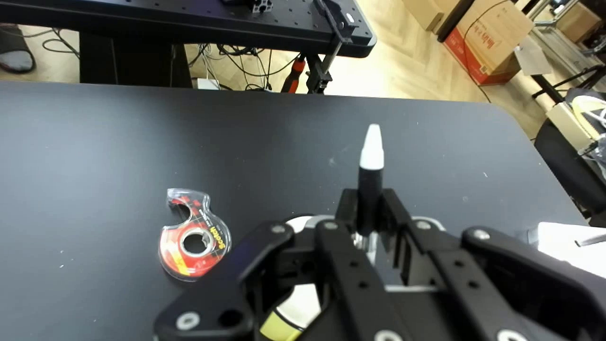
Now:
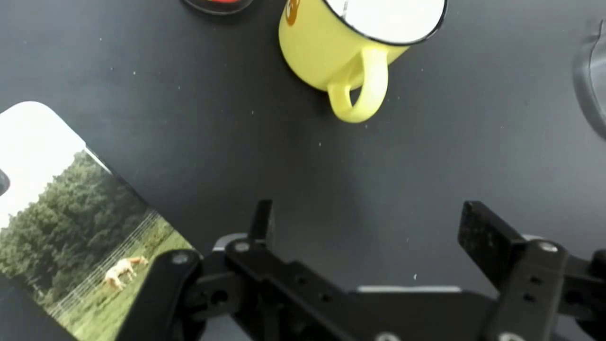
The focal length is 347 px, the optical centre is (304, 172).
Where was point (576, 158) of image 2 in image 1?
out of view
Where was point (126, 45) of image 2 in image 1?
[114, 324]
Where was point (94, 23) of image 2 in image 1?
[91, 308]
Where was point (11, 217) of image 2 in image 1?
out of view
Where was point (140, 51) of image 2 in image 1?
[125, 328]
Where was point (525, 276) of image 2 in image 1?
on the gripper
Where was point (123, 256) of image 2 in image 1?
out of view
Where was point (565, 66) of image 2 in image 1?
hidden
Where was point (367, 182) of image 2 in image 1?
out of view
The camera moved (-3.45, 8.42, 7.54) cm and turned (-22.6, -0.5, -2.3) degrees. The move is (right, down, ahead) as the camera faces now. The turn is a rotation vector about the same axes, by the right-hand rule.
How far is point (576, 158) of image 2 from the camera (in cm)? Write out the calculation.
In image 1: out of view, so can't triangulate
Depth ≈ 36.5 cm
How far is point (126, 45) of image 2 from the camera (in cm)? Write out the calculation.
In image 1: (114, 324)
Lens distortion: small
Without the rotation = (114, 324) rotated by (22.6, 0.5, 2.3) degrees = (130, 171)
Disparity in y = 171 - 45 = 126 px
Pixels from centre = 171 - 172 = -1 px
Depth = (focal length · move down - pixels from centre · move ahead) / disparity = (347 · 8.42 - (-1) · 7.54) / 126 = (2921.74 - (-7.54)) / 126 = 2929.28 / 126 = 23.2 cm
